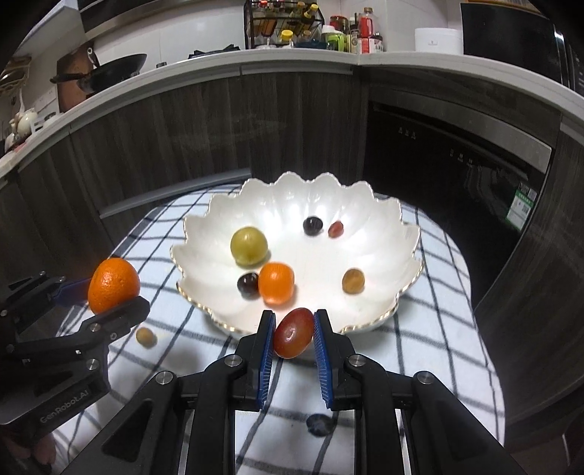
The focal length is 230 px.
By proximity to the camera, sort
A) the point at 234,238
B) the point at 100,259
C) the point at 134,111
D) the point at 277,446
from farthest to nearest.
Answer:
the point at 100,259
the point at 134,111
the point at 234,238
the point at 277,446

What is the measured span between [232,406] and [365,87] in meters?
0.849

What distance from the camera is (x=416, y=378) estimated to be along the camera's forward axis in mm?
61

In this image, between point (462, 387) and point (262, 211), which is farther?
point (262, 211)

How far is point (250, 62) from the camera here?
0.517m

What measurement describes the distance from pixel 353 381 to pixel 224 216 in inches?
11.90

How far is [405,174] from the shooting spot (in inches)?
23.47

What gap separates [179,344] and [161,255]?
6.59 inches

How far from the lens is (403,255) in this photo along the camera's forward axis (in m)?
0.236

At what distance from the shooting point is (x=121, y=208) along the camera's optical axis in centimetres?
64.5

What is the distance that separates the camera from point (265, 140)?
69.1cm

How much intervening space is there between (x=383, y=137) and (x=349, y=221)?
47.1 cm

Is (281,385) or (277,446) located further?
(281,385)

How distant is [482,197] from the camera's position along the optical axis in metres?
0.355

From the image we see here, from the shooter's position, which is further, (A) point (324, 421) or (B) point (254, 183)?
(B) point (254, 183)

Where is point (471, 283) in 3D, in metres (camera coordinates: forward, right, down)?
(0.421, 0.431, 0.100)

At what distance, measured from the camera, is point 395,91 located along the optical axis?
1.682 ft

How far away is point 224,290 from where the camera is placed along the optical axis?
10.12 inches

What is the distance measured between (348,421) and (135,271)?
205 millimetres

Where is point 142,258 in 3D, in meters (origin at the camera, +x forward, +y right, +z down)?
(0.321, -0.247, 0.030)

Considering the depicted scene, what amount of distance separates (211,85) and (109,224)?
594mm

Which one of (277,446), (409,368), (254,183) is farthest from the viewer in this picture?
(254,183)

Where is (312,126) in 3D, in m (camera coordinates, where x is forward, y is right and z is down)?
(0.702, 0.065, -0.369)
